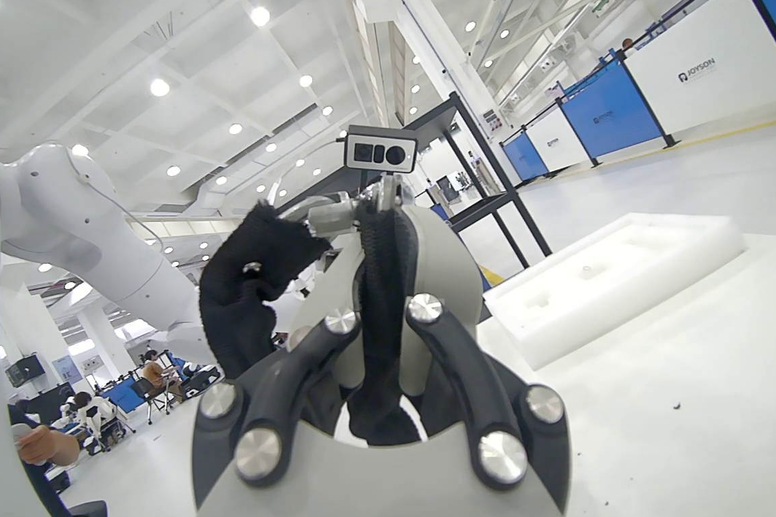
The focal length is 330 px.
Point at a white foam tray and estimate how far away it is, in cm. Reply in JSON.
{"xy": [640, 259], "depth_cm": 40.5}
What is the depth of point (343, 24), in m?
4.94
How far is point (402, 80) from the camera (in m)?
6.12
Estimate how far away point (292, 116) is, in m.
6.06
